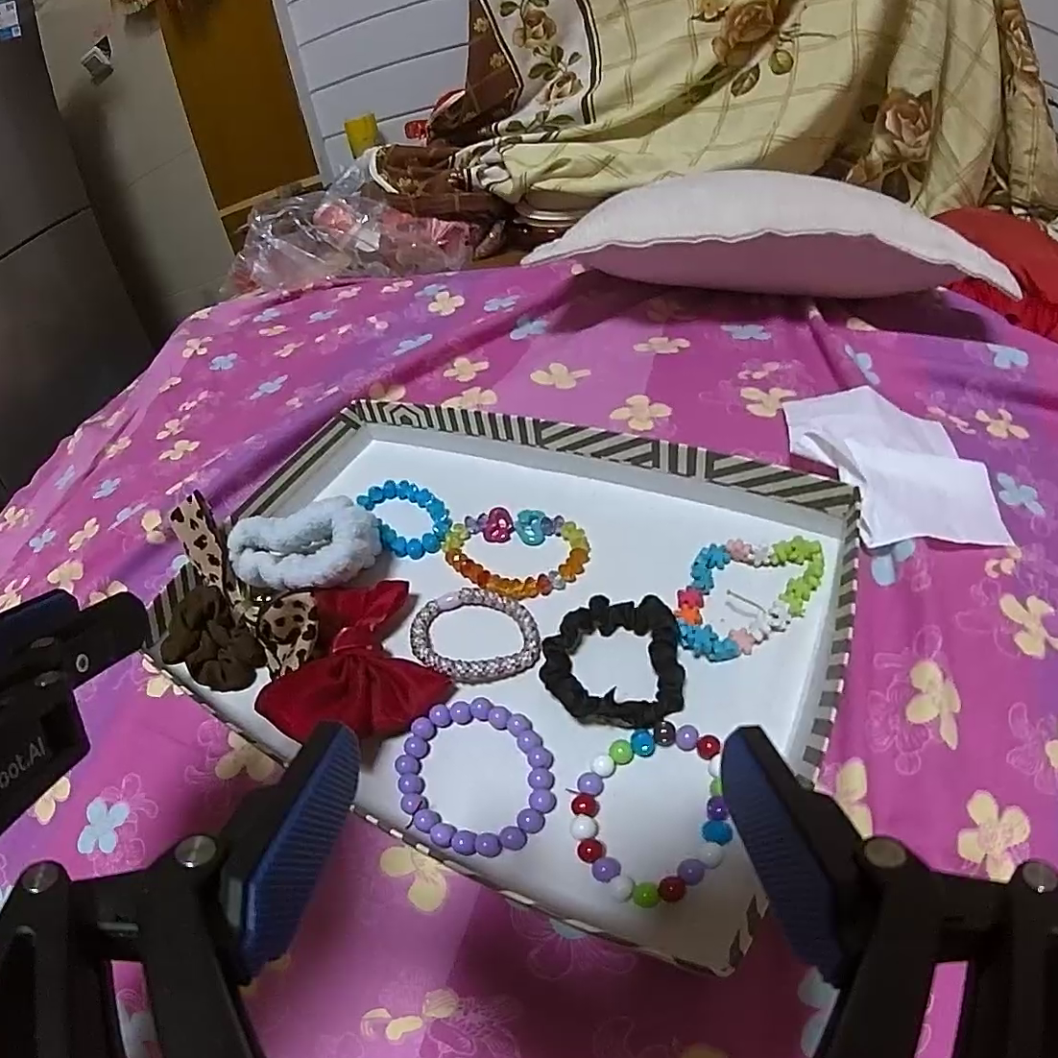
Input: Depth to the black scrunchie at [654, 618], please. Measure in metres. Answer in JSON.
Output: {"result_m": 0.251}
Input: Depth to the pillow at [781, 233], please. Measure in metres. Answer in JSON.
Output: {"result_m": 0.367}
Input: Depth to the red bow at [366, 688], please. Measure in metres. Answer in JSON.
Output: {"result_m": 0.242}
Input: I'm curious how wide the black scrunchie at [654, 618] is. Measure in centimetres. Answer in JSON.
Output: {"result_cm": 5.8}
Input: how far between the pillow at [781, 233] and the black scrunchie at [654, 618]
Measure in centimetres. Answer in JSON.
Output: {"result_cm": 33.4}
